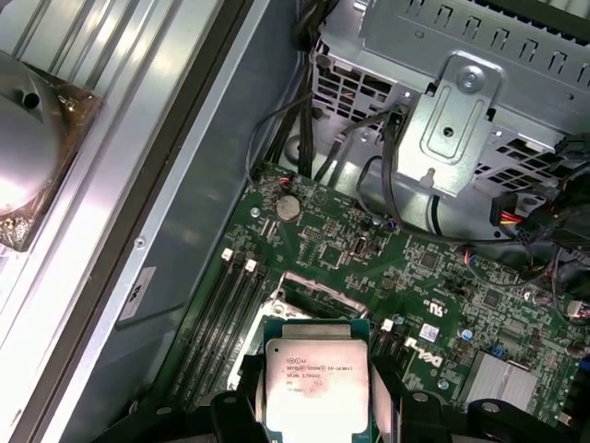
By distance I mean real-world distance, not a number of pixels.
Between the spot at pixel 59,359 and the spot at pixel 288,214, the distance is 18.6 cm.
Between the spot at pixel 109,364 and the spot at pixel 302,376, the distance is 12.0 cm.
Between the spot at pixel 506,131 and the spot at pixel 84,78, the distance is 36.4 cm.
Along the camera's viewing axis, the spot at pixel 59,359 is 15.0 cm out.
